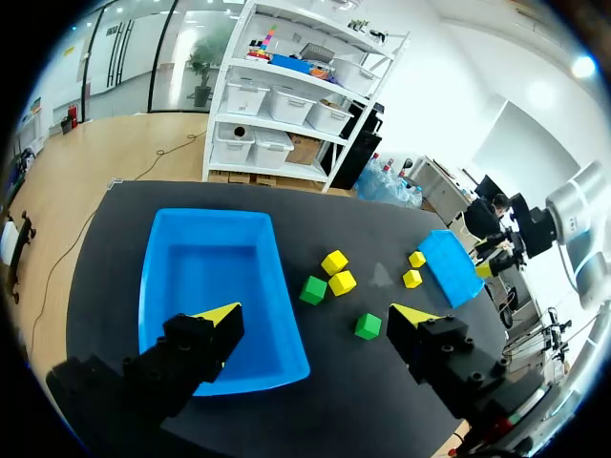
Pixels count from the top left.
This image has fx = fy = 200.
<question>I want to know how far the spot at [413, 207] is from the spot at [175, 251]. I need it in centimeters. Digits only.</question>
<answer>201.7</answer>
<question>I want to know how far the spot at [432, 106] is from the spot at [296, 200]. I need it in centimeters. Digits only.</question>
<answer>272.7</answer>
<question>I want to know how far the spot at [392, 259] is from the spot at [208, 266]. I need it in centimeters. Digits only.</question>
<answer>39.9</answer>
<question>Give the depth of the spot at [239, 204] relative to the camera. I need it in centimeters. Digits only.</question>
<answer>38.0</answer>
